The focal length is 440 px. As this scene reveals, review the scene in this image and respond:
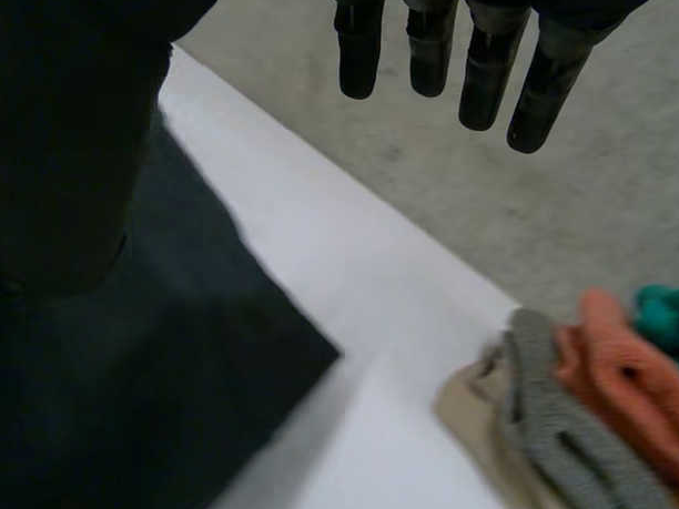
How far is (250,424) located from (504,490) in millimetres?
196

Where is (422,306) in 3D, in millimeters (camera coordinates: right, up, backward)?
(92, -58, -486)

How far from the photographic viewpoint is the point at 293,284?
0.380 metres

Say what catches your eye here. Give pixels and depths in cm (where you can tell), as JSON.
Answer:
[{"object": "teal cloth", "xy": [669, 318]}, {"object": "grey cloth", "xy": [558, 424], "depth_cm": 26.7}, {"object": "dark garment", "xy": [202, 421]}, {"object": "orange cloth", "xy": [622, 366], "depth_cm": 26.0}, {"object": "beige cloth", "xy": [477, 414], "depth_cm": 33.7}]

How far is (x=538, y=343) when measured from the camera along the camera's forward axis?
35.6 cm

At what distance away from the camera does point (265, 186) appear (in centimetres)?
50.2

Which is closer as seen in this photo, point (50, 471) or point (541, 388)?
point (50, 471)

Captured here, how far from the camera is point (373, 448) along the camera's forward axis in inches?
11.29

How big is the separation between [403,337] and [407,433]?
0.109 meters

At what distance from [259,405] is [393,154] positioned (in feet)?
1.717

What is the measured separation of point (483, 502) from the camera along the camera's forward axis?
0.988 feet

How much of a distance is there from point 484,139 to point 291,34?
0.347 m

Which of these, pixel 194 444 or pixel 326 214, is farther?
pixel 326 214

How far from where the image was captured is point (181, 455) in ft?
0.690

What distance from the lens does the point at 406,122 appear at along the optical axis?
0.675 m

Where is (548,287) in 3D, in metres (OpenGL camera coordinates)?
(0.326, -0.052, -0.677)

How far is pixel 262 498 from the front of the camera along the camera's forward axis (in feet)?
0.724

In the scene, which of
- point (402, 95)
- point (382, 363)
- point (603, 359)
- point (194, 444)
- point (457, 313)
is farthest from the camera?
point (402, 95)
